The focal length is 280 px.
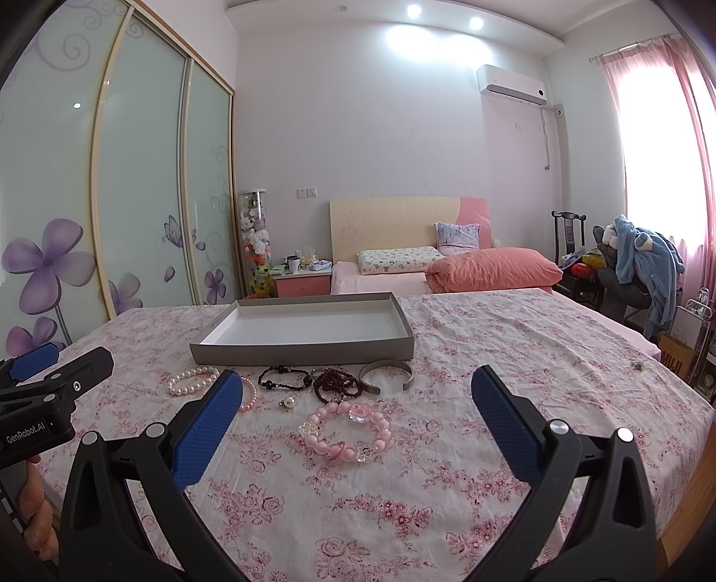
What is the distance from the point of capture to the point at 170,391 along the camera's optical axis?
284 millimetres

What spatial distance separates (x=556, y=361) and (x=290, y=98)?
8.969 feet

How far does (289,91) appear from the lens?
2.04 meters

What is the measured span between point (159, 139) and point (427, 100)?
2.27 meters

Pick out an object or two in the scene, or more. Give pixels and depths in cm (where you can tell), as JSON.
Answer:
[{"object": "empty grey tray", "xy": [304, 353], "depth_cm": 35.5}, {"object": "small pearl charm", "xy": [287, 403], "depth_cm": 27.7}, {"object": "pink flower bead bracelet", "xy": [347, 432]}, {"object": "grey cuff", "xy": [386, 376], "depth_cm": 33.4}]

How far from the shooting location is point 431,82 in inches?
81.26

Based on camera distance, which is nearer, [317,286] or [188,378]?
[188,378]

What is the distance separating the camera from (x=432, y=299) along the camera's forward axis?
23.72 inches

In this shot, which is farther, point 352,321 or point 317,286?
point 317,286

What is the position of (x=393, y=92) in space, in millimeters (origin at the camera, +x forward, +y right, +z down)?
(2094, 334, -1860)

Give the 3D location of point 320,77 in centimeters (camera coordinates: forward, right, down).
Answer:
(201.5, -35.1, -200.9)

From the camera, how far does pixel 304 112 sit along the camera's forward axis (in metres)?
2.12

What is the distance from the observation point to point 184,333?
1.538ft

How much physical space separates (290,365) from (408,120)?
2537mm

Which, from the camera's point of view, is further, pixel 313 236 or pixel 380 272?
pixel 313 236

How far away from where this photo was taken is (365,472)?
19.3cm

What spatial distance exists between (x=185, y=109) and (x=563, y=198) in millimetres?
3720

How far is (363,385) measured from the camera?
12.13 inches
